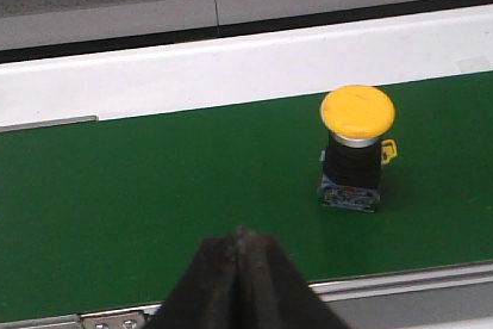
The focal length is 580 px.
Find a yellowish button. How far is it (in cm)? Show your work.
Pixel: (357, 112)
Edge pixels: (320, 112), (394, 112)
Size in pixels = 394 - 320 = 74 px
Actual size ≈ 3.9 cm
Depth = focal length × actual size / size in pixels = 580 × 3.9 / 74 = 30.6 cm
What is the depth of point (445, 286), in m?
0.333
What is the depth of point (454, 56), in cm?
53.6
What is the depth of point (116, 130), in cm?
41.5
